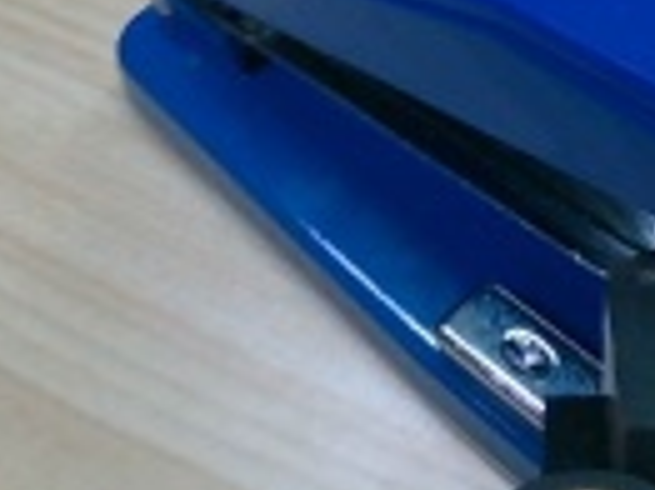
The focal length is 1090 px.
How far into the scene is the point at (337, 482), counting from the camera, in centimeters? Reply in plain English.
In camera coordinates, the point at (337, 482) has a depth of 13.7 centimeters.
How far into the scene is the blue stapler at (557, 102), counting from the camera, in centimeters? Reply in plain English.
In camera coordinates, the blue stapler at (557, 102) has a depth of 9.5 centimeters.
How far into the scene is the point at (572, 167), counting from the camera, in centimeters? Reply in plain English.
In camera coordinates, the point at (572, 167) has a depth of 10.3 centimeters.
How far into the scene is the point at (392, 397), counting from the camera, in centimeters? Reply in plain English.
In camera coordinates, the point at (392, 397) has a depth of 14.2 centimeters.
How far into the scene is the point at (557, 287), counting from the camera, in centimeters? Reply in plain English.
In camera coordinates, the point at (557, 287) has a depth of 11.9 centimeters.
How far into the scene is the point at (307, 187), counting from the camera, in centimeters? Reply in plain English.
In camera coordinates, the point at (307, 187) has a depth of 15.7 centimeters.
